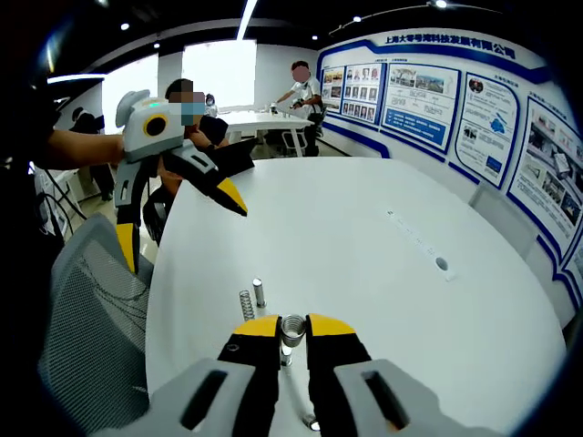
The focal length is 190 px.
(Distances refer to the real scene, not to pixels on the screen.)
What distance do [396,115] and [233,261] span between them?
2.75 m

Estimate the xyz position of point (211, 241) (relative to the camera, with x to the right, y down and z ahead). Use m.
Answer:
(-0.170, 0.033, 0.369)

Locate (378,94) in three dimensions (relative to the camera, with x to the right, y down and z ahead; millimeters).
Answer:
(1248, -1961, 2181)

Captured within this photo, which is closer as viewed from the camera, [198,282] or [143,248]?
[198,282]

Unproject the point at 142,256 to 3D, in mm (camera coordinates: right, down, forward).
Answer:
(-298, 60, 287)

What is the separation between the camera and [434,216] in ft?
1.69

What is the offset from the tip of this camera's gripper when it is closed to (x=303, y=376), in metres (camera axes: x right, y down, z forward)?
(0.007, 0.126, 0.059)

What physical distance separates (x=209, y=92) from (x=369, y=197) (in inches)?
174.82

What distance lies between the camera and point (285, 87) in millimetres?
3616

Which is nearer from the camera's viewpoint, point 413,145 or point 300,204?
point 300,204

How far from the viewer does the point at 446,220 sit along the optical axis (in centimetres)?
50.2

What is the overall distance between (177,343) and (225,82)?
184.23 inches

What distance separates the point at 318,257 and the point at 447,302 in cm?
28.4

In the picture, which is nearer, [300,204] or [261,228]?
[261,228]

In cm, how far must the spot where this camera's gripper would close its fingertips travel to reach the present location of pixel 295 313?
15.2

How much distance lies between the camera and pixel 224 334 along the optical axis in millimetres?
223

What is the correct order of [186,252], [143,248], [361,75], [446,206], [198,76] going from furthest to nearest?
[198,76], [361,75], [143,248], [446,206], [186,252]

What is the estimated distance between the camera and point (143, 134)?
0.14m

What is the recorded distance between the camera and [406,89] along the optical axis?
66.50 inches

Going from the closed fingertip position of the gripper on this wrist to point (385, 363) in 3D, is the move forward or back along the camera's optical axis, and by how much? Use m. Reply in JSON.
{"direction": "back", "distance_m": 0.076}

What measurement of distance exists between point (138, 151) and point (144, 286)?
255mm

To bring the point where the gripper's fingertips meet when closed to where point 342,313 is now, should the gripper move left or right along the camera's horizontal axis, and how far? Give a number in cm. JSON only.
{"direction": "right", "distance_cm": 6.7}

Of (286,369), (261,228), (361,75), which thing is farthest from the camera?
(361,75)

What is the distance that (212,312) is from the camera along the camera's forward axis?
247mm

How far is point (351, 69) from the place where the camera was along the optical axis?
249.6 centimetres

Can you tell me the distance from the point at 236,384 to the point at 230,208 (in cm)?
18.6

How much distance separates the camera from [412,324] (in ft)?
0.79
